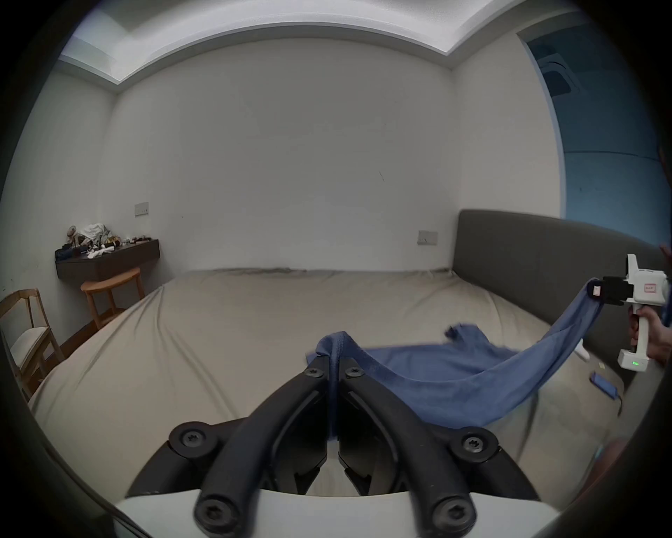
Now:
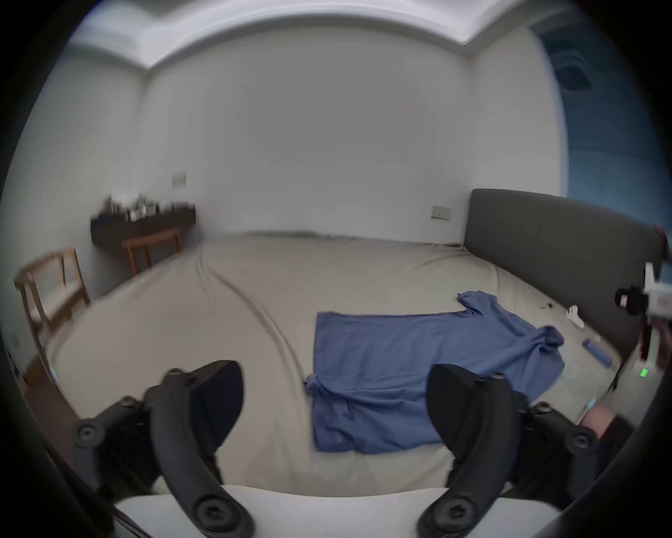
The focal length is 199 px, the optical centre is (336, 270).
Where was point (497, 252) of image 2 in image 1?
[491, 279]
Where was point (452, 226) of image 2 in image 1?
[440, 250]
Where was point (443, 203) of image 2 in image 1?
[430, 227]
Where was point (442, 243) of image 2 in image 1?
[429, 270]
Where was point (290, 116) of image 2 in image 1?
[258, 134]
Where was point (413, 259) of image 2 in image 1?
[404, 299]
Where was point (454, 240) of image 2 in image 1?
[442, 264]
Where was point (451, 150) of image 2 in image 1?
[436, 168]
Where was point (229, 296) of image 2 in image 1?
[188, 380]
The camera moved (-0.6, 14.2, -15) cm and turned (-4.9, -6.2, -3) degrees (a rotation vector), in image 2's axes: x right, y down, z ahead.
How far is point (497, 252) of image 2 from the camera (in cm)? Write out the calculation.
Same point in image 1: (491, 279)
Lens distortion: too large to triangulate
Depth by eye ≈ 102.6 cm
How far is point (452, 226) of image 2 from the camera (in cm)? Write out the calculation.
Same point in image 1: (440, 250)
Lens distortion: too large to triangulate
Depth by eye ≈ 143.7 cm
